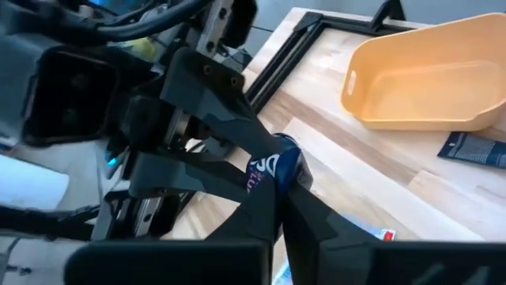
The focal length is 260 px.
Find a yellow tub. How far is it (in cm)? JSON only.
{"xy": [427, 75], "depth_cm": 42.1}
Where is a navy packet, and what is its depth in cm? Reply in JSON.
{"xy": [475, 148], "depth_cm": 33.2}
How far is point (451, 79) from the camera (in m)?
0.395
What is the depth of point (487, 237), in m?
0.301
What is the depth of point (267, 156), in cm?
11.8
